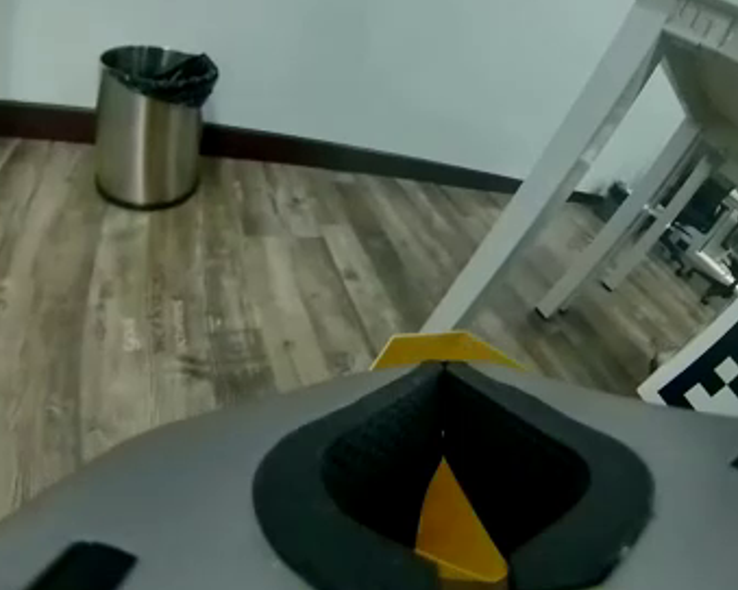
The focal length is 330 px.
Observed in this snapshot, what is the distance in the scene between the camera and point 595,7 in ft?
2.65

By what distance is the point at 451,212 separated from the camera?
1.18m

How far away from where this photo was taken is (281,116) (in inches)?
33.95

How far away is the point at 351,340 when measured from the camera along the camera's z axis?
661 millimetres

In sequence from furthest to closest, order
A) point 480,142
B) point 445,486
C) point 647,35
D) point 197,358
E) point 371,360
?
point 480,142, point 371,360, point 197,358, point 445,486, point 647,35

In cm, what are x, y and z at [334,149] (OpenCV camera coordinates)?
(-12.7, -46.4, 100.3)

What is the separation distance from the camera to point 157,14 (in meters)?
0.53

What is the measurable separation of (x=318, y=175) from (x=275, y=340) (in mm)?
610

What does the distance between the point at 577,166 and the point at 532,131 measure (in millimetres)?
1228

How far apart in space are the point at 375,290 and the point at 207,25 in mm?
755

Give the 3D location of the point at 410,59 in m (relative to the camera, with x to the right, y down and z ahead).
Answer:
(0.103, -0.716, 0.832)

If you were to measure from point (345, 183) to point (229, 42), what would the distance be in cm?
54.0

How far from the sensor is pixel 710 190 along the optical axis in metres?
1.60

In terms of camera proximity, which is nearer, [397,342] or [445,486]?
[397,342]

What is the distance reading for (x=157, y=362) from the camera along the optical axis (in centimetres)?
49.9

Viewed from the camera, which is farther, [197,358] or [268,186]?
[268,186]

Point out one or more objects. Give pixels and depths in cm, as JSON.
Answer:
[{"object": "steel bin", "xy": [149, 125], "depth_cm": 53.0}]

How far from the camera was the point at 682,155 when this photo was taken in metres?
0.52
